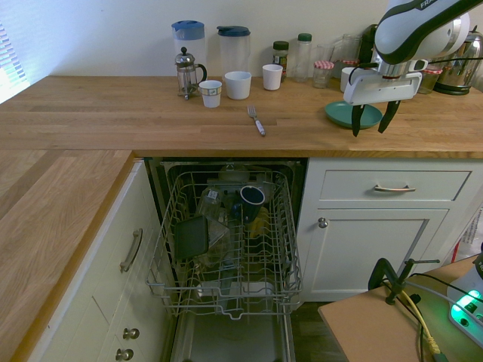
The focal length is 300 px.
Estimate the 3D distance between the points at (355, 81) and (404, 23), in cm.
18.3
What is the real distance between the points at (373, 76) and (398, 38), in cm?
16.5
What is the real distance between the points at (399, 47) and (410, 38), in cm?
2.2
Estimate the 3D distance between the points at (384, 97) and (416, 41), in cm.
23.1
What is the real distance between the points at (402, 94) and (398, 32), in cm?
25.8
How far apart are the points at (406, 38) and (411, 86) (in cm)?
25.7
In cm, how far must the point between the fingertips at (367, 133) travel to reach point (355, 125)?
6.2
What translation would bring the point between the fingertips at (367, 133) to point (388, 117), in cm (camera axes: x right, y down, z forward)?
4.3, -3.8, -2.7
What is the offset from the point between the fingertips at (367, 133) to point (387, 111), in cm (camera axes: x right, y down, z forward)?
4.1, -5.2, -2.7
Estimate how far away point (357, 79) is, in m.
0.701
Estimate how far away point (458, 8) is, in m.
0.461
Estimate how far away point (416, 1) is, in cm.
51.1
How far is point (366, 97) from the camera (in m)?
0.735
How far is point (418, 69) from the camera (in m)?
0.709
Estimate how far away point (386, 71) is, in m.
0.690
